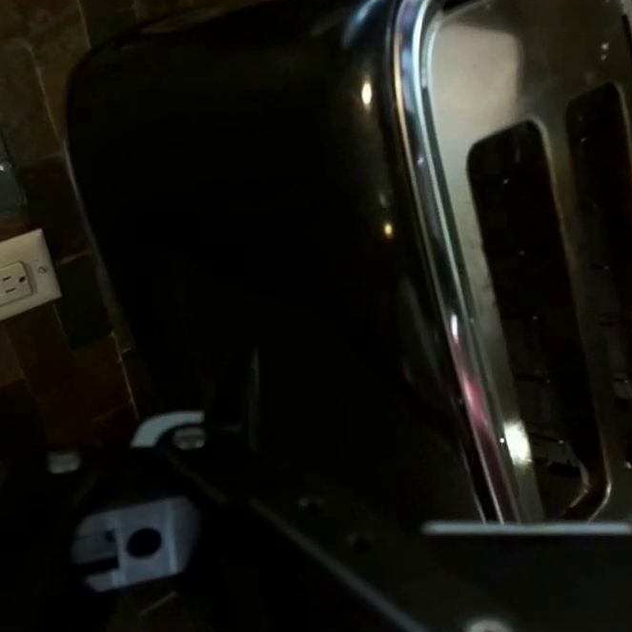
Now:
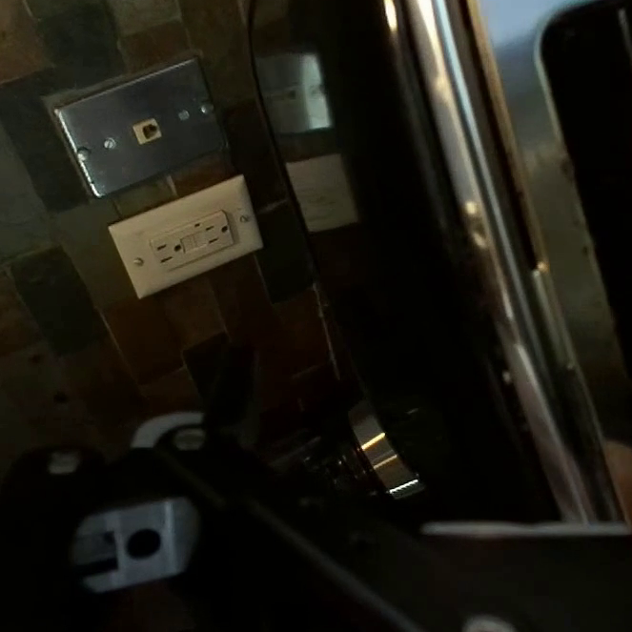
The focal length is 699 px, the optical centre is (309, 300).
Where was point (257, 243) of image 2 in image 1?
[56, 293]
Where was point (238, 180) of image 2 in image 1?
[36, 233]
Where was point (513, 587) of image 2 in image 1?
on the gripper
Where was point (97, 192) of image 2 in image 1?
out of view
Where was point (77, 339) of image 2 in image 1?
out of view
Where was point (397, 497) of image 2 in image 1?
hidden
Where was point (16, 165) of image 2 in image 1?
out of view
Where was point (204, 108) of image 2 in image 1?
[2, 166]
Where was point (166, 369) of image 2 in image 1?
out of view
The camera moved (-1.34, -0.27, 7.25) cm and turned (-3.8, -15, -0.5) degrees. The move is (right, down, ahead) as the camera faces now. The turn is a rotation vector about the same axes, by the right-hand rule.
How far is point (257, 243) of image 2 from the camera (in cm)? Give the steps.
In image 1: (56, 293)
Lens distortion: small
Without the rotation = (56, 293) rotated by (3.8, 15, 0.5) degrees = (249, 247)
Parallax in x = 249 − 257 = -8 px, too small to triangulate
Depth by eye ≈ 63.4 cm
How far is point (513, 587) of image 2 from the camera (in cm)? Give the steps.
In image 1: it moves with the camera, so can't triangulate
Depth by eye ≈ 7.7 cm
